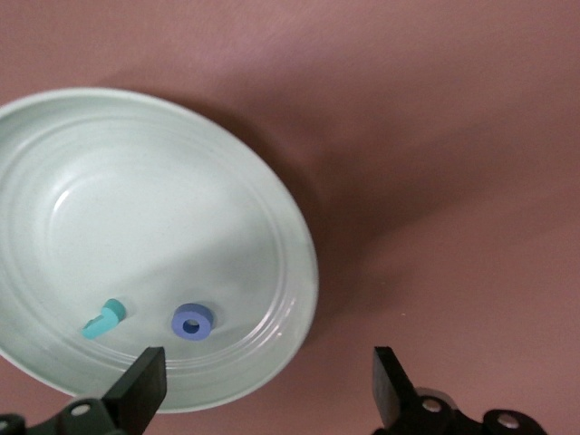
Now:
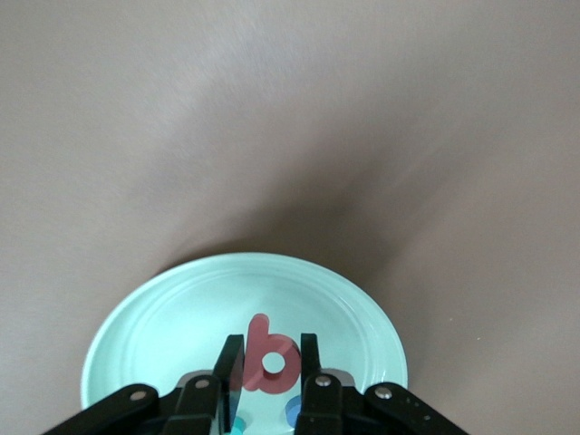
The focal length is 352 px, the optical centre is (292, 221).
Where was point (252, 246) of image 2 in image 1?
[192, 111]
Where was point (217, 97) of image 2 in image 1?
out of view
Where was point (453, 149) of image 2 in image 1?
[463, 86]
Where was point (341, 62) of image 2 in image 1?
out of view
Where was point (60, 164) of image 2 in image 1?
out of view
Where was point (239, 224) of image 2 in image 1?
[185, 77]
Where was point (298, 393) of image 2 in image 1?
[193, 301]
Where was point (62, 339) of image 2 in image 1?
out of view
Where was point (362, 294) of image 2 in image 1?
[294, 207]
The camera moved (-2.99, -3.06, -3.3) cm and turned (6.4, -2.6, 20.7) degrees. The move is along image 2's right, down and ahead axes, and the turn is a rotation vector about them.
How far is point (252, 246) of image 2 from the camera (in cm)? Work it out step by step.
Match in image 1: (192, 111)
Lens distortion: small
Without the rotation = (192, 111) rotated by (-6.4, 2.6, -20.7) degrees = (186, 191)
Parallax in x = 186 - 252 = -66 px
Pixels from centre = 186 - 292 = -106 px
Depth = (focal length * move right - pixels from centre * move ahead) / parallax = (352 * (-2.99) - (-106) * (-3.3)) / (-66) = (-1052.48 - 349.8) / (-66) = -1402.28 / (-66) = 21.2 cm
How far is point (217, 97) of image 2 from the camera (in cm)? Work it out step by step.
Match in image 1: out of view, so can't triangulate
Depth ≈ 18.8 cm
